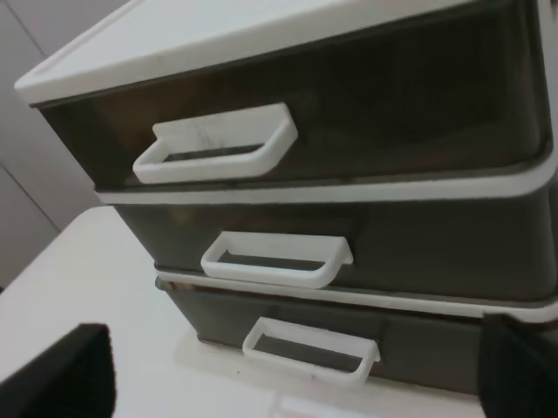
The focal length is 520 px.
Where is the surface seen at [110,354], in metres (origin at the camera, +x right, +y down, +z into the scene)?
(-0.036, 0.031, 0.114)

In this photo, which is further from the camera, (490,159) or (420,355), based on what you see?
(420,355)

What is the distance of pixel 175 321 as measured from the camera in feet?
1.83

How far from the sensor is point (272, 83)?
249mm

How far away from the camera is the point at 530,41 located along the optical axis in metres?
0.20

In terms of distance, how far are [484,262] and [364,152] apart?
0.283ft

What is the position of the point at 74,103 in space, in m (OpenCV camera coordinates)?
(-0.123, -0.067, 0.322)

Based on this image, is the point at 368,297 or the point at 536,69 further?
the point at 368,297

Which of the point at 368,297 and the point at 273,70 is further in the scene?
the point at 368,297

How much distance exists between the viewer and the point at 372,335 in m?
0.36

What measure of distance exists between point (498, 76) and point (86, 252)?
0.67m

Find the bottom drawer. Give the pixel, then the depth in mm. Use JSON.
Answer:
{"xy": [436, 344], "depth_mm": 336}

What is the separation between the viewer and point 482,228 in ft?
0.84

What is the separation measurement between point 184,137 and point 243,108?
0.05m

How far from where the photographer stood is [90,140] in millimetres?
346

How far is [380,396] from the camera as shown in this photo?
1.328ft

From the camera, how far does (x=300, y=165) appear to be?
0.918 ft

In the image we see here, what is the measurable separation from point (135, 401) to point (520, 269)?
373 mm
